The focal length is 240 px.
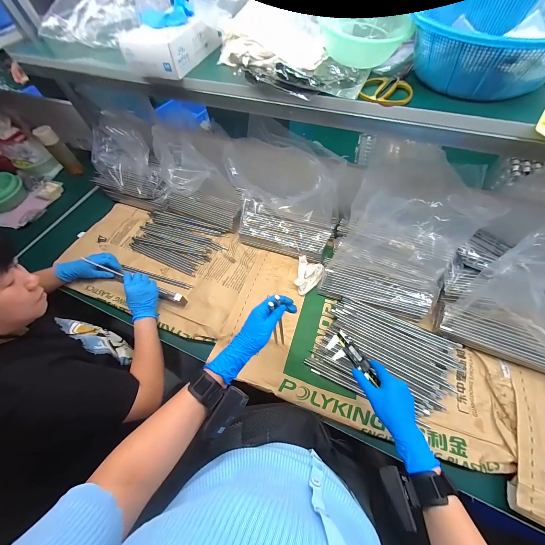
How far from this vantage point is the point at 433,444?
51.3cm

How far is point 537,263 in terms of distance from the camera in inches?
17.95

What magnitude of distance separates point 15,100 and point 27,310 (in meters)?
1.192

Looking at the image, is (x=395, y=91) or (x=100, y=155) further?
(x=100, y=155)

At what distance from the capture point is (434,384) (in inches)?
22.30

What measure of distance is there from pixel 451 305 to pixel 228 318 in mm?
579

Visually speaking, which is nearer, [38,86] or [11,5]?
[11,5]

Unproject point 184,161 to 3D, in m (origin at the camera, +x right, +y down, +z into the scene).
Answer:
(-0.235, -0.297, 0.639)

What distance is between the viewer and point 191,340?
0.669 meters

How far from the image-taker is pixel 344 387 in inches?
23.26

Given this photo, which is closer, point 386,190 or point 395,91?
point 395,91

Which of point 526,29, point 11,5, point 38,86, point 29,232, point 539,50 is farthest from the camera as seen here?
point 38,86

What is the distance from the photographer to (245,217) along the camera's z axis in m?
0.795

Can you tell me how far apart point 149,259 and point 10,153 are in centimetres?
91.1

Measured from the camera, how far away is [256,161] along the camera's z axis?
2.284ft

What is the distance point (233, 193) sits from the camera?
78.9 centimetres

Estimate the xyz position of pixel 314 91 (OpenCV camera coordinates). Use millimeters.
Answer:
(75, -321, 423)

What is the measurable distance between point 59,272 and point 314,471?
0.881 m

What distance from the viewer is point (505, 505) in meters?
0.471

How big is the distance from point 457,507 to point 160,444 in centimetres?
39.6

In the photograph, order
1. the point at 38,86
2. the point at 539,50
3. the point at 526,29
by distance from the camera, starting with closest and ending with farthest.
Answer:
the point at 539,50, the point at 526,29, the point at 38,86

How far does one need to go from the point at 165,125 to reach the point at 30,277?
1.695ft

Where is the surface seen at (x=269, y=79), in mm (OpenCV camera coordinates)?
(-6, -358, 443)
